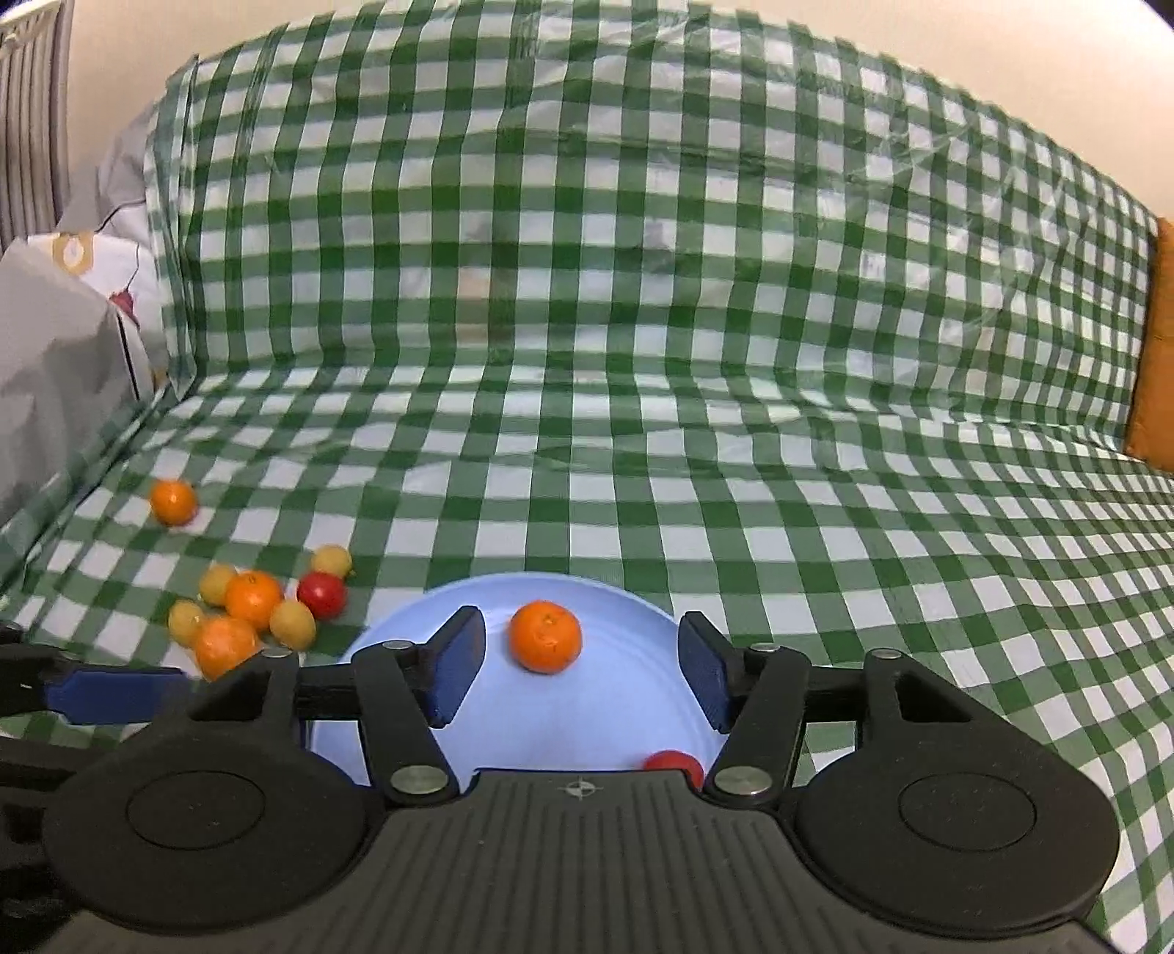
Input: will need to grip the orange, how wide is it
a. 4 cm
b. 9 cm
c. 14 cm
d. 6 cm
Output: a
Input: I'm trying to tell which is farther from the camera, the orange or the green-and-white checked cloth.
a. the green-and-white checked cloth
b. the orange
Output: a
